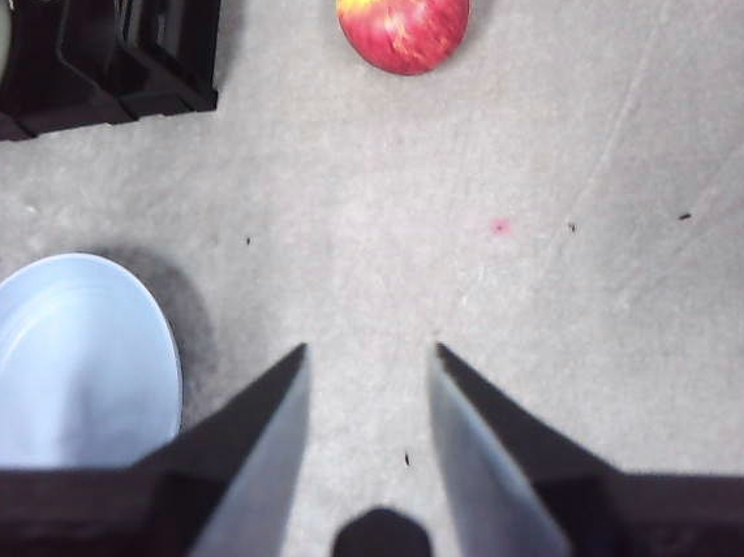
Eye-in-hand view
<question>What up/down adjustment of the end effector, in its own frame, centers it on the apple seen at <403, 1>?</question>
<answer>up: 0.079 m</answer>
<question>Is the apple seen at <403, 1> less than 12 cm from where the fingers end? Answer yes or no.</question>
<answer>no</answer>
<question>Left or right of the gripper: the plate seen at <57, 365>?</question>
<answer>left</answer>
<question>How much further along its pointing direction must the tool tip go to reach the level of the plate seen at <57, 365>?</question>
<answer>about 0.240 m</answer>
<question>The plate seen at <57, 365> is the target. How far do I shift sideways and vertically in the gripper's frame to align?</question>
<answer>left: 0.220 m, down: 0.156 m</answer>
